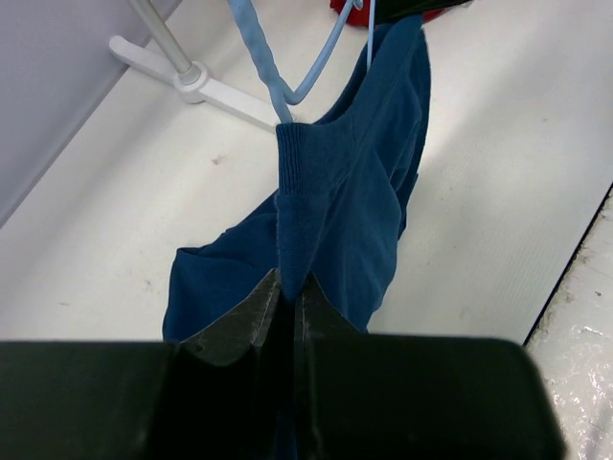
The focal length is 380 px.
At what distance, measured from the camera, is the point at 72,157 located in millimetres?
600

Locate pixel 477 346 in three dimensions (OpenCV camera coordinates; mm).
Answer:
(16, 10, 34)

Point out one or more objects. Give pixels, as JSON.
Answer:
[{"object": "hanger", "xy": [260, 53]}]

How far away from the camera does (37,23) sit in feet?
1.700

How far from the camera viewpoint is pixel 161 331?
1.564ft

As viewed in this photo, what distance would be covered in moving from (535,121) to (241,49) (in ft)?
1.408

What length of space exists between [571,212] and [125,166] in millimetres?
594

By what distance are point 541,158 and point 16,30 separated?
696 millimetres

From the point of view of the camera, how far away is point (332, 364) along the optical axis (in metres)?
0.039

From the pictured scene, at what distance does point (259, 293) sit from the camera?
0.115 meters

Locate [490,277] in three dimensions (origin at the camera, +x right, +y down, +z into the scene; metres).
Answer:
(0.206, 0.045, 0.408)

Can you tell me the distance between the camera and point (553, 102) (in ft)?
1.470

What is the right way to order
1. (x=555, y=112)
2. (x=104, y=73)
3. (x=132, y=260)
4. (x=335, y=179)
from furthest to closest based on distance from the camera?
(x=104, y=73) → (x=132, y=260) → (x=555, y=112) → (x=335, y=179)

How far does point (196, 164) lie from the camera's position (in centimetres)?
53.9

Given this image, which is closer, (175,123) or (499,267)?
(499,267)

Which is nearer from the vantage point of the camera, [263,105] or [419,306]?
[419,306]

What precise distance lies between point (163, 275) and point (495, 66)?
0.514 metres

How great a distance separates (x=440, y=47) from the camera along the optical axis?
0.505 m
